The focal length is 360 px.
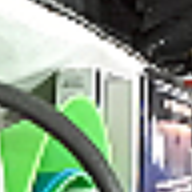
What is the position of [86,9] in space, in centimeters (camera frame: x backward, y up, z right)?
(-213.6, 51.6, -6.3)

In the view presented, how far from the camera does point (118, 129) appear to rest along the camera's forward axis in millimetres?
393

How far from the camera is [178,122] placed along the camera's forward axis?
0.452m

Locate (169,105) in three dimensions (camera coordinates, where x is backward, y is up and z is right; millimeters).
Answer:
(-447, -11, 86)

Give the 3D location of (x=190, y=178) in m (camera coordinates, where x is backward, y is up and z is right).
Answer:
(-0.443, -0.094, 0.107)

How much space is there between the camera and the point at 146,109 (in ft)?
1.346

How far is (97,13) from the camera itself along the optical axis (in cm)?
225.6

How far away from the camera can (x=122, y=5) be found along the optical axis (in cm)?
257.4

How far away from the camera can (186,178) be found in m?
0.439

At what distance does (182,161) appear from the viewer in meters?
0.441

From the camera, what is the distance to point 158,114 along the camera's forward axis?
42.5 centimetres

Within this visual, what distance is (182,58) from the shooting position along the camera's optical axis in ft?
6.651
